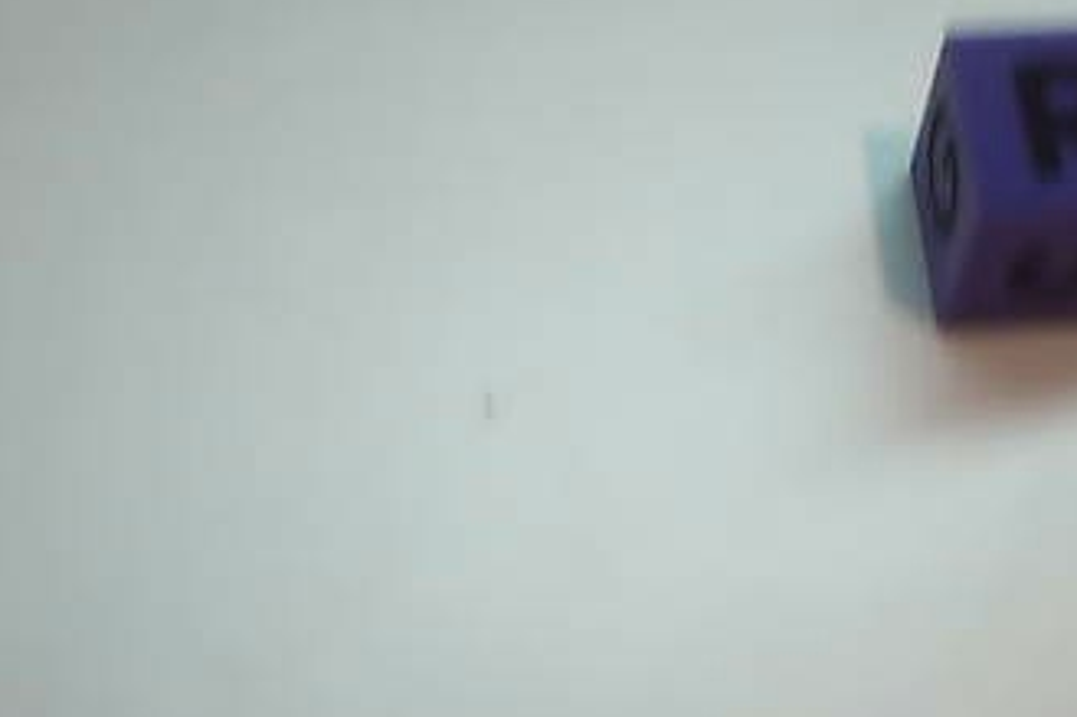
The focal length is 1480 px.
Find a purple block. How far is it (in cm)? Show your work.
Location: (1062, 181)
Edges: (1057, 30), (1069, 318)
Span in pixels = sqrt((1069 - 1057)^2 + (318 - 30)^2) = 288 px
True span ≈ 6.4 cm
Depth = focal length * true span / span in pixels = 1480 * 6.4 / 288 = 32.9 cm
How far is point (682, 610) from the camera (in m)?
0.32
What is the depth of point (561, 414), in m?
0.34
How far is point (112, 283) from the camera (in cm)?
34.6
